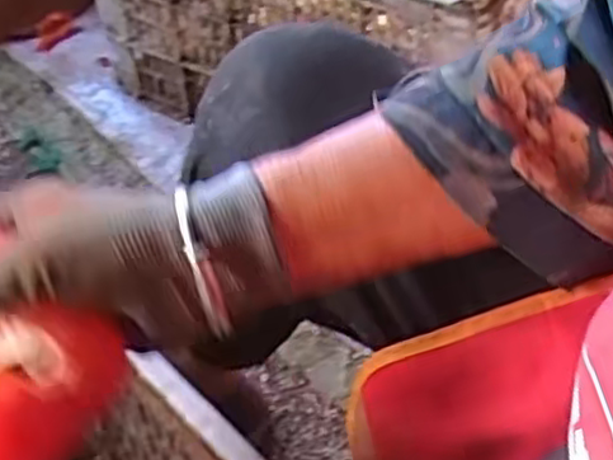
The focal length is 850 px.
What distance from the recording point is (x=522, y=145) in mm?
350

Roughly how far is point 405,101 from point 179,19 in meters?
0.720

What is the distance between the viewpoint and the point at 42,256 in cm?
34.4

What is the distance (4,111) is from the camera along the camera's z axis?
115.3 cm

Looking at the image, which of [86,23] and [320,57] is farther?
[86,23]

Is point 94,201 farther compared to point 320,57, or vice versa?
point 320,57

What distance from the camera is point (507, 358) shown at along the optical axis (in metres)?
0.411

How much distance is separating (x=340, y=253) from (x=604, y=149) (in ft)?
0.391

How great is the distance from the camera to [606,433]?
242 millimetres

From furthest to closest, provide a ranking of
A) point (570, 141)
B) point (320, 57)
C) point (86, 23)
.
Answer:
point (86, 23) → point (320, 57) → point (570, 141)

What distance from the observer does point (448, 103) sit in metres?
0.356

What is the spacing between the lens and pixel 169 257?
0.349 metres

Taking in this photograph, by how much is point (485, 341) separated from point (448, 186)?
0.316 feet

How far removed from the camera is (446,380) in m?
0.432

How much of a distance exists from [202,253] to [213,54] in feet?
2.364

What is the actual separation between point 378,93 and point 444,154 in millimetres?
50

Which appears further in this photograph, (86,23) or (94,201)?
(86,23)

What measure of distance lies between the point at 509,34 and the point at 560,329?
141 mm

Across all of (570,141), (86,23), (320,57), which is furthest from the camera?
(86,23)

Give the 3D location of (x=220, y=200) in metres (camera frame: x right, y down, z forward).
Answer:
(-0.036, -0.013, 0.363)

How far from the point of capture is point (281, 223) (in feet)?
1.180

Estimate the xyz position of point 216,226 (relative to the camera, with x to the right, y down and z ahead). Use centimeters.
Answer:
(-3.7, -0.1, 35.6)

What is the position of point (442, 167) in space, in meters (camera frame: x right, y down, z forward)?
(0.058, -0.027, 0.359)
